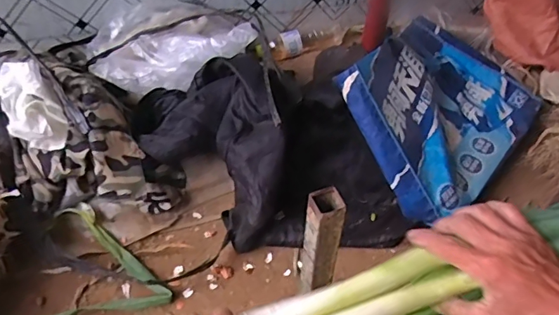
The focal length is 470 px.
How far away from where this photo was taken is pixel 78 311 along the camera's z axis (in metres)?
0.755

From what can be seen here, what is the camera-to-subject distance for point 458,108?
104.9 cm

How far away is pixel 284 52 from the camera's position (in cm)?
119.6

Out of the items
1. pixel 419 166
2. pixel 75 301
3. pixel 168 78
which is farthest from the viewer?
pixel 168 78

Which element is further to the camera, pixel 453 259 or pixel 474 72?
pixel 474 72

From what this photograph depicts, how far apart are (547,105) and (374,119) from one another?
0.568 meters

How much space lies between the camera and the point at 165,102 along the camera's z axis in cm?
91.4

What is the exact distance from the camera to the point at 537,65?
1.203 metres

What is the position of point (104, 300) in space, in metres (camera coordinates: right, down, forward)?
(-0.294, 0.241, 0.788)

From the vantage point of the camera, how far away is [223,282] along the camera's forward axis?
828 millimetres

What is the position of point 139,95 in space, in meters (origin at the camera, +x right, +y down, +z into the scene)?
(-0.284, -0.126, 0.951)

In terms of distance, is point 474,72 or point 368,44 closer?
point 368,44

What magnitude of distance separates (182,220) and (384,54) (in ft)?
1.660

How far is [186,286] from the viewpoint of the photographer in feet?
2.679

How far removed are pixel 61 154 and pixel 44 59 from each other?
0.214 metres

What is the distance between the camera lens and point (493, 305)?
0.396m

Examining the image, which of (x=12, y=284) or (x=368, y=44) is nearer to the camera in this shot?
(x=12, y=284)

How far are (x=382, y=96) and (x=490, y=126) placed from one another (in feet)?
1.064

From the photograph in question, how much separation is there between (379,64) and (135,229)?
55.6 cm

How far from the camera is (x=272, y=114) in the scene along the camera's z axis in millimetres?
823

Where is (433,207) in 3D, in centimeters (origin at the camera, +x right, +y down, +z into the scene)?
(28.9, 9.4, 87.5)

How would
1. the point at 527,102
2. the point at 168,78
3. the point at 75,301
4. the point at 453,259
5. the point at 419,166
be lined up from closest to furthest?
the point at 453,259
the point at 75,301
the point at 419,166
the point at 168,78
the point at 527,102

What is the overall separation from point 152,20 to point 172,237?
18.46 inches
